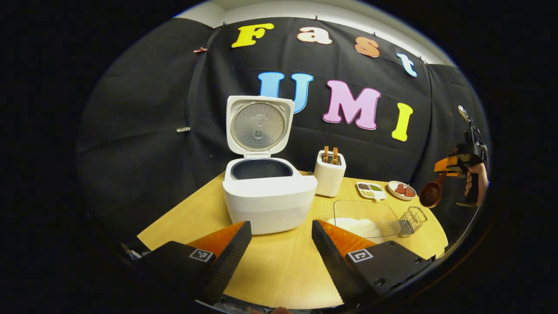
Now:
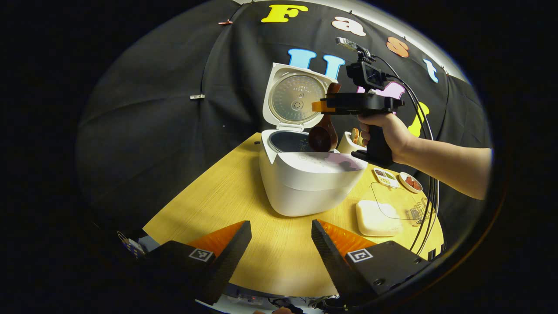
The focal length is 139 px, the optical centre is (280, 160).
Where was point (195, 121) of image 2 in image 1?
[184, 152]
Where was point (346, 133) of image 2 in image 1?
[320, 152]
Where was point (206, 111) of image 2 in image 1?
[193, 143]
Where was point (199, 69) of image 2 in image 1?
[182, 103]
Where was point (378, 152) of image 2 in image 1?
moved
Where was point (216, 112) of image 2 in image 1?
[202, 143]
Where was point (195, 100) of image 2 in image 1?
[182, 133]
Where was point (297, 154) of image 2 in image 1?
[239, 182]
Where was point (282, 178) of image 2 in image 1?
[228, 203]
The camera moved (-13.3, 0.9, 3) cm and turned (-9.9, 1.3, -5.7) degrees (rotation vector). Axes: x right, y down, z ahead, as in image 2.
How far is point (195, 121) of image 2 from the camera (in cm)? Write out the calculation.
In image 1: (184, 152)
Lens distortion: too large to triangulate
Depth ≈ 72.2 cm
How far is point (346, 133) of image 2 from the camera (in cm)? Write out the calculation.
In image 1: (320, 152)
Lens distortion: too large to triangulate
Depth ≈ 62.0 cm
